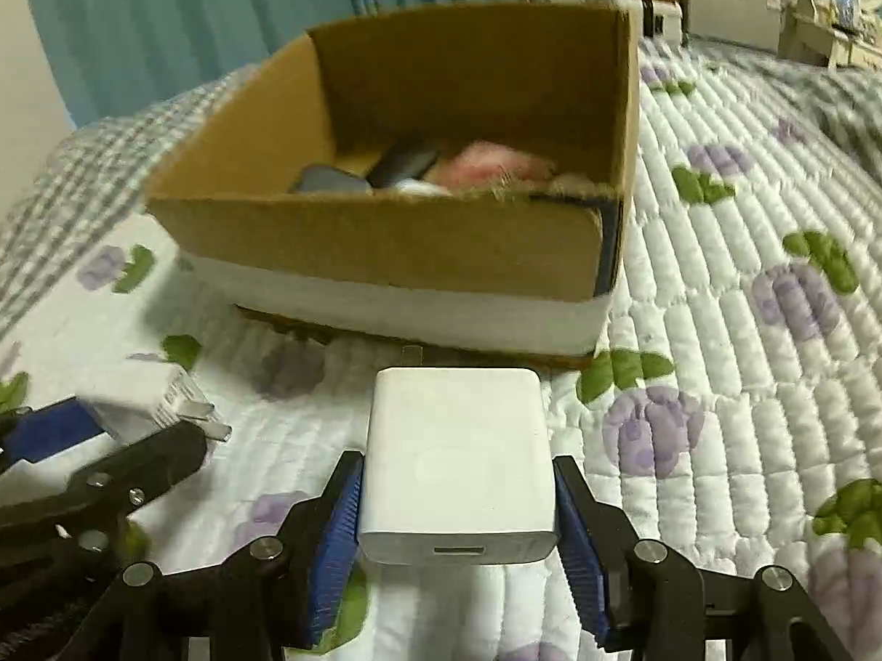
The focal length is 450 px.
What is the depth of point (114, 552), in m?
0.073
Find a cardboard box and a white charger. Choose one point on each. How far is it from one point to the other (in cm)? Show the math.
Cardboard box: pixel (513, 270), depth: about 15.1 cm
White charger: pixel (456, 483), depth: about 10.7 cm
Gap in the image plane: about 6.3 cm
Depth gap = 15.1 - 10.7 = 4.4 cm
Distance = sqrt(gap in the image plane^2 + depth gap^2) = sqrt(6.3^2 + 4.4^2) = 7.7 cm
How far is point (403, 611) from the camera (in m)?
0.140
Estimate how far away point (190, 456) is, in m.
0.125
